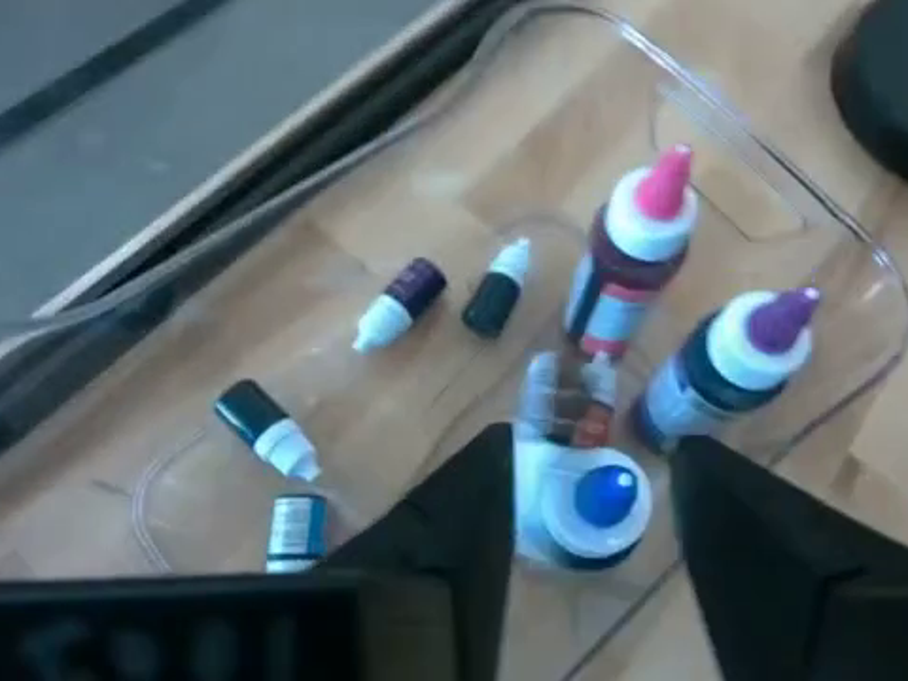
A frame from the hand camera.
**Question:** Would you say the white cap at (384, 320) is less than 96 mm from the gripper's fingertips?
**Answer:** No

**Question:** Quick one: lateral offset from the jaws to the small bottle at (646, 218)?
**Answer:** My estimate is 20 mm to the right.

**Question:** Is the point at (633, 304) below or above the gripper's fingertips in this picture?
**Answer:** The point at (633, 304) appears above the gripper's fingertips in the picture.

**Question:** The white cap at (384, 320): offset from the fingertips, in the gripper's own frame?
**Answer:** The gripper should go 79 mm to the left, 23 mm down and 152 mm forward.

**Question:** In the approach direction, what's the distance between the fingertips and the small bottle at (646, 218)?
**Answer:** 91 mm from the fingertips.

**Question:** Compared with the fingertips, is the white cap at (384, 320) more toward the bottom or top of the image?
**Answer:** The white cap at (384, 320) is closer to the top edge than the fingertips.

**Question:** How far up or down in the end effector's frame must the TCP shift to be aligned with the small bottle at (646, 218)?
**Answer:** The gripper should go 29 mm up.

